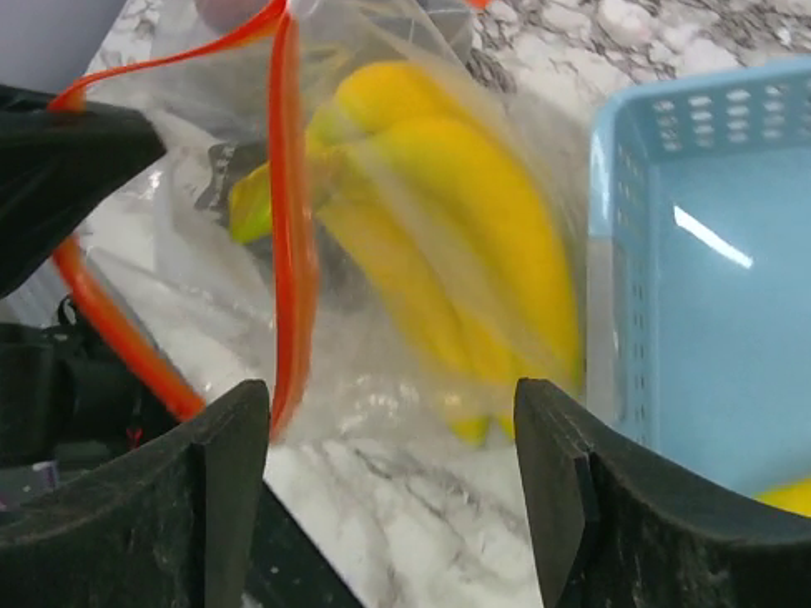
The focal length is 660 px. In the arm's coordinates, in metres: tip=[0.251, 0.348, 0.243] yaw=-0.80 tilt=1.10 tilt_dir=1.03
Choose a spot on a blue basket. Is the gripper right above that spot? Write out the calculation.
Blue basket: at (771, 201)
Where the gripper would land: (593, 400)
Error right in the picture ≈ 0.093 m
Error up in the picture ≈ 0.095 m
Picture right, in the arm's axes = (cos(yaw), sin(yaw)) = (cos(-0.80), sin(-0.80)) = (0.697, -0.717)
Picture up, in the arm's axes = (-sin(yaw), cos(yaw)) = (0.717, 0.697)
Move = error right · picture right + error up · picture up = 0.093 · (0.697, -0.717) + 0.095 · (0.717, 0.697) = (0.133, 0.000) m
Target = tip + move = (0.251, 0.348) + (0.133, 0.000) = (0.384, 0.348) m
Length of the move = √(0.133² + 0.000²) = 0.133 m
Lined up (within 0.02 m)? 0.133 ≥ 0.02, so no
